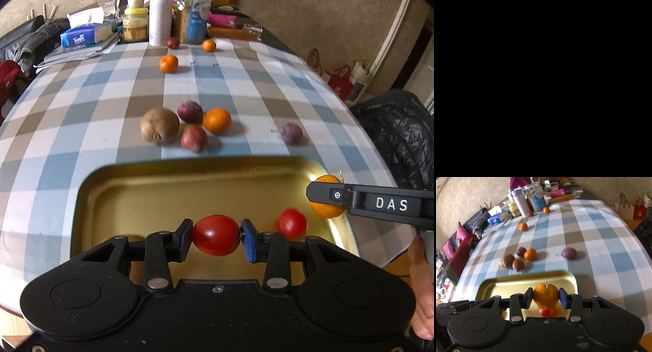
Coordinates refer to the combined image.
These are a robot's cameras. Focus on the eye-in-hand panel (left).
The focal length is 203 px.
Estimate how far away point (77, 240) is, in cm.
15.7
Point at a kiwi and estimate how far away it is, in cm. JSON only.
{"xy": [160, 125], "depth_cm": 23.6}
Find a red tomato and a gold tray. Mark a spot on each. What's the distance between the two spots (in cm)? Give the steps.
Red tomato: pixel (216, 235), depth ≈ 13.1 cm
Gold tray: pixel (135, 190), depth ≈ 22.1 cm
Difference in the image plane ≈ 9.8 cm
Depth difference = 22.1 - 13.1 = 9.0 cm
Total distance = sqrt(difference in the image plane^2 + depth difference^2) = sqrt(9.8^2 + 9.0^2) = 13.3 cm
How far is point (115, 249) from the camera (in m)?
0.079
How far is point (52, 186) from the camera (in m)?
0.205
